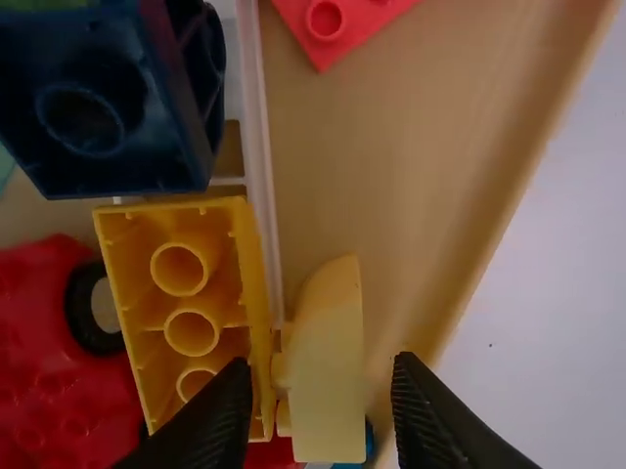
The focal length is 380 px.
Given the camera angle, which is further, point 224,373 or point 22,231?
point 22,231

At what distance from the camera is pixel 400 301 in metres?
0.12

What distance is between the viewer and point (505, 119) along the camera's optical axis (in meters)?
0.10

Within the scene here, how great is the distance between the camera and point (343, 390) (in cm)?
9.5

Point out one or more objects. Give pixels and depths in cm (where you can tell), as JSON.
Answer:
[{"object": "black wheel", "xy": [88, 308], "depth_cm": 10.7}, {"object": "dark blue block", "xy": [118, 121]}, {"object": "pale yellow curved block", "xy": [330, 375], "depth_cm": 9.4}, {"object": "hollow yellow block", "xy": [193, 323], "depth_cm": 9.0}]

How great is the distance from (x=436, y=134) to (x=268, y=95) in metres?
0.05

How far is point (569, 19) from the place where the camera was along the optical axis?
9.3 cm

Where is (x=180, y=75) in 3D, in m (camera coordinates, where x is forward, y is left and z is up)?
(0.062, 0.023, 0.027)

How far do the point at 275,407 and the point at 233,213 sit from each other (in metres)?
0.05

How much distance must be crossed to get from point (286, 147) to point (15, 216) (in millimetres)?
91

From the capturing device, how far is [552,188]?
11.1cm

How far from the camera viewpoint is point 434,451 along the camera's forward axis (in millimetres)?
65

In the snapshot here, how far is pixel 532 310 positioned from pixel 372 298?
5.3 centimetres

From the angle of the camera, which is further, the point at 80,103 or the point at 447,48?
the point at 447,48

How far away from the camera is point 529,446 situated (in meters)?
0.14

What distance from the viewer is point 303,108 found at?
10.5 centimetres

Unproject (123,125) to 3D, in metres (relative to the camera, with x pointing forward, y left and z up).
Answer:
(0.060, 0.031, 0.018)

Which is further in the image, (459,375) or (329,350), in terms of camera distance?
(459,375)
